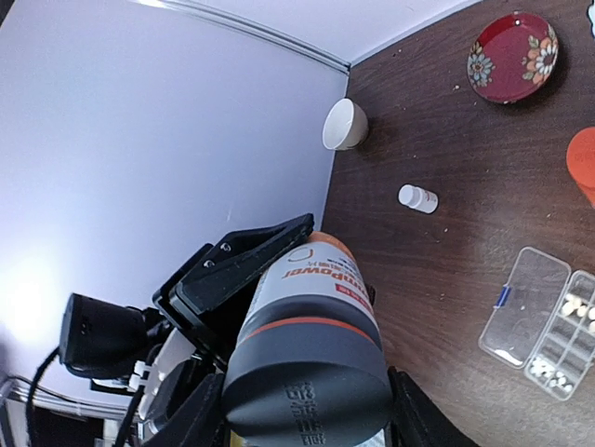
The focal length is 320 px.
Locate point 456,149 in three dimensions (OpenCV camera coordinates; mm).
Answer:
(235, -109, 434)

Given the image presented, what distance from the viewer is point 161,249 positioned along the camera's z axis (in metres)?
0.649

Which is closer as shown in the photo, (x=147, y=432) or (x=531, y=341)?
(x=147, y=432)

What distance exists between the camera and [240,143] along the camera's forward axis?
0.718 metres

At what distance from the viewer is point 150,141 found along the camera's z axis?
2.052 feet

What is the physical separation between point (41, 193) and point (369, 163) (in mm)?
713

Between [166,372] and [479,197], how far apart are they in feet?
1.352

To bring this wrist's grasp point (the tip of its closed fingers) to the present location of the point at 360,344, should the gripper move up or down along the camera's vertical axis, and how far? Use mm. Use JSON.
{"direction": "up", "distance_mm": 20}

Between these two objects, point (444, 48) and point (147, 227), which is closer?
point (444, 48)

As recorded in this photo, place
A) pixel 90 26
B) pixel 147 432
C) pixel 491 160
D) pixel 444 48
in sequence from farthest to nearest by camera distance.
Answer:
pixel 90 26 > pixel 444 48 > pixel 491 160 > pixel 147 432

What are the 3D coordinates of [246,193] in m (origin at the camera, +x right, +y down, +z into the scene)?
(-0.129, -0.064, 0.731)

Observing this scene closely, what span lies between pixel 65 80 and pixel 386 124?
717mm

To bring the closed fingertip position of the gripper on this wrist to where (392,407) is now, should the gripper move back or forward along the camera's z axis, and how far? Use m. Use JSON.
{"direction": "back", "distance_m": 0.017}

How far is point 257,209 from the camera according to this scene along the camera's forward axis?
74.4 centimetres

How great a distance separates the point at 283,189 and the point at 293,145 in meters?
0.114

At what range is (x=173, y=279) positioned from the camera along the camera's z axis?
0.177 metres

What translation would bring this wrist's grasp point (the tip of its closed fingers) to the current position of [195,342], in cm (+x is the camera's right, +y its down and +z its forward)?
(-6.5, 1.7, 7.9)

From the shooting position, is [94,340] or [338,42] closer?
[94,340]

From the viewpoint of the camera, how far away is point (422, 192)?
1.441 ft

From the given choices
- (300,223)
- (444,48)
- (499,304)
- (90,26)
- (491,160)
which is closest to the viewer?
(300,223)

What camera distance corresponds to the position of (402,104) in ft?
1.865

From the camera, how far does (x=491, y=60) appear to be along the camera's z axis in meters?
0.375

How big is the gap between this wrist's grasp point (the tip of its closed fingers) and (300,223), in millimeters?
83

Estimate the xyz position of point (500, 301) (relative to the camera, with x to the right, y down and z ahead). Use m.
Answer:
(0.234, 0.095, 0.312)

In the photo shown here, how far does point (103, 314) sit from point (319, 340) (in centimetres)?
17.9

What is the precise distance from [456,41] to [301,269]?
0.545 m

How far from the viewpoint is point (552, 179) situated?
0.946ft
